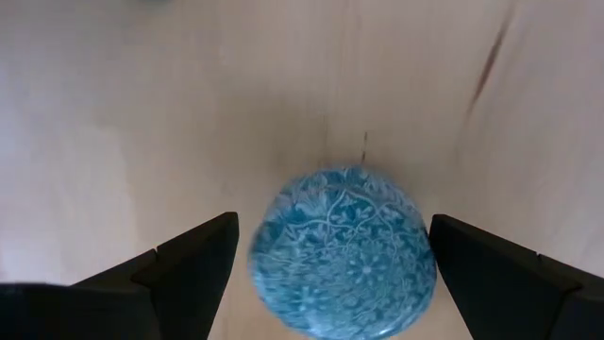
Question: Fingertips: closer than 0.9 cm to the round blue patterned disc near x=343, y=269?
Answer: No

